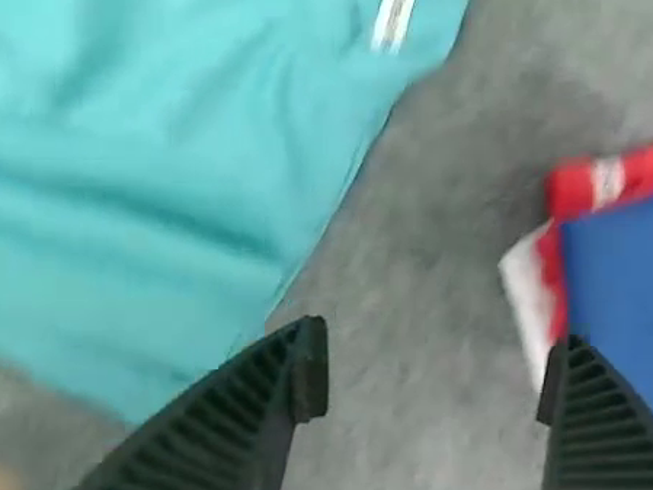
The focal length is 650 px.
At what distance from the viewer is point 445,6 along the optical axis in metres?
0.232

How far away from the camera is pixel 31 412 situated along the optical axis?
222 millimetres

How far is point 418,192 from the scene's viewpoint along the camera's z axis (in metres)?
0.243

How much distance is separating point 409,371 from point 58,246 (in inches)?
5.24

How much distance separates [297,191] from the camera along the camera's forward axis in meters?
0.231

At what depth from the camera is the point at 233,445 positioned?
9.7 centimetres

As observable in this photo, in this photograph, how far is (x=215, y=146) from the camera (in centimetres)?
22.0

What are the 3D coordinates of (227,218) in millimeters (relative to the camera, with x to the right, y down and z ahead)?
(-34, -9, 226)

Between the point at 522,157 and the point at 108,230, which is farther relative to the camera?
the point at 522,157

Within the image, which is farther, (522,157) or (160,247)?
(522,157)

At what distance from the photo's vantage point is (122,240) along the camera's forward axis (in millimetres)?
217

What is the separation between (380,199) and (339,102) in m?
0.038

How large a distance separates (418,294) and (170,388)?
9.5 cm

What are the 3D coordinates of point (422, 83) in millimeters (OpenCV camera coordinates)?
(35, -59, 236)

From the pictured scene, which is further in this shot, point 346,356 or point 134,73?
point 346,356

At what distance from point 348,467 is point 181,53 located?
16.2 centimetres

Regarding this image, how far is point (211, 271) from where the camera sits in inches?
8.98

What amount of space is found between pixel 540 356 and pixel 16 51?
21.3 cm

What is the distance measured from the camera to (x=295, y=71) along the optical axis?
0.734 feet

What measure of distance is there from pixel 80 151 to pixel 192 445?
0.455ft

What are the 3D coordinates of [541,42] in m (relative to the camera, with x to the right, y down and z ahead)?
(0.083, -0.078, 0.246)
